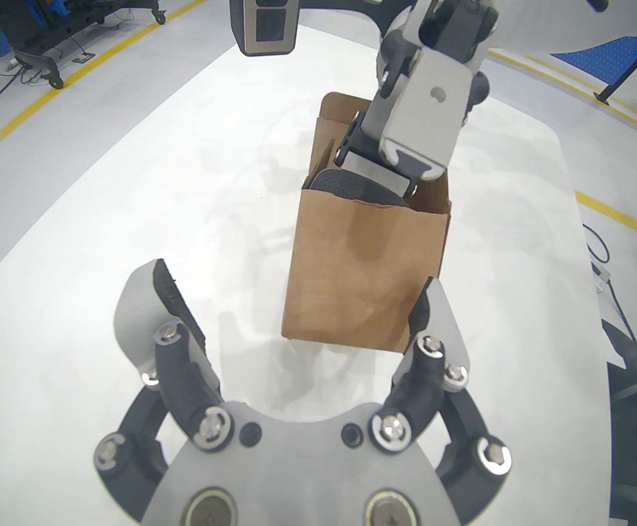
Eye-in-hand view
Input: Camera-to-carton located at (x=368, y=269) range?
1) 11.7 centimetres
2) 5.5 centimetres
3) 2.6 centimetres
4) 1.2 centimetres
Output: 1
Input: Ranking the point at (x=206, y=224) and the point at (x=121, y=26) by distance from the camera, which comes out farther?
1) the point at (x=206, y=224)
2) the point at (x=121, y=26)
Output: 2
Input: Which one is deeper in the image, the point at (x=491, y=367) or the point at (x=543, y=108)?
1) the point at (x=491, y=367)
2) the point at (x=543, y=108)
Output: 2
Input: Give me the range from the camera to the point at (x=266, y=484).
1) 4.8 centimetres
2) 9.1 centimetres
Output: 1
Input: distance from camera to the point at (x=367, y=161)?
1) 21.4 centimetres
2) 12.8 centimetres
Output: 2
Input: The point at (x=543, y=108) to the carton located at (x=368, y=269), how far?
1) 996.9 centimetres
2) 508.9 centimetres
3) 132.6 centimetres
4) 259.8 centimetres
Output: 4
